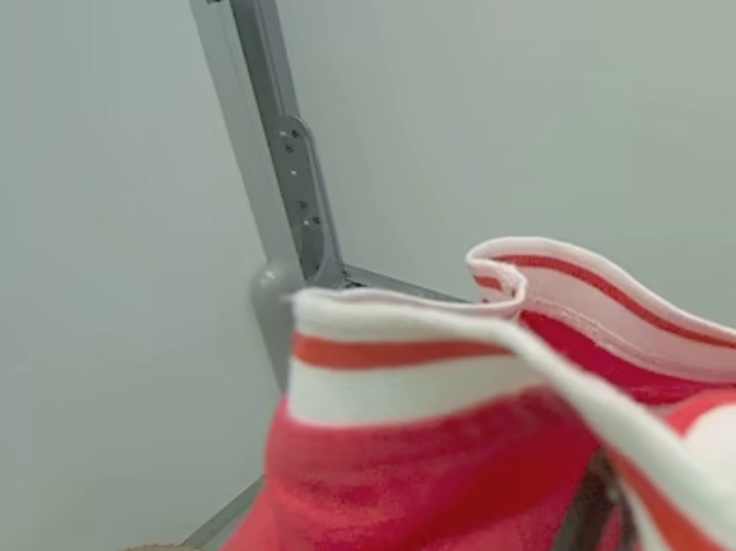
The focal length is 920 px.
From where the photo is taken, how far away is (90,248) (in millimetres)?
582

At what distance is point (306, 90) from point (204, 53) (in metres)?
0.33

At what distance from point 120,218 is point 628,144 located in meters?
0.38

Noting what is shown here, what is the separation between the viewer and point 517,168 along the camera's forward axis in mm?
809

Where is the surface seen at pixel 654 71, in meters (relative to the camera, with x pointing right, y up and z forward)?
(0.212, 0.156, 0.676)

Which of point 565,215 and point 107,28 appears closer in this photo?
point 107,28

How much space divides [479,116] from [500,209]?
0.286 feet

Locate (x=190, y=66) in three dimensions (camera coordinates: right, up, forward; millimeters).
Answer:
(-98, 121, 602)

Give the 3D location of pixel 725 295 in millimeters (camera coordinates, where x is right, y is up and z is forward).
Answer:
(295, -11, 726)

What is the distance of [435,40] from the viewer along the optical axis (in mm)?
797

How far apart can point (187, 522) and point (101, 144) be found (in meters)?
0.28

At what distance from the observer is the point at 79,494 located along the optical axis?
0.62m

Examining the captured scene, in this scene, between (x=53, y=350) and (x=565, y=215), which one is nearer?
(x=53, y=350)

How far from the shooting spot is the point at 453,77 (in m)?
0.80

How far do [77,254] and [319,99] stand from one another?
39.4 centimetres

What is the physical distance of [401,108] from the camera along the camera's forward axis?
86.0 centimetres

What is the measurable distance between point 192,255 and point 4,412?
0.470 feet

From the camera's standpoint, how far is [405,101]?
33.56 inches

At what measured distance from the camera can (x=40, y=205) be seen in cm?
55.6

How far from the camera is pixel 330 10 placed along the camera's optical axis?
2.801 ft
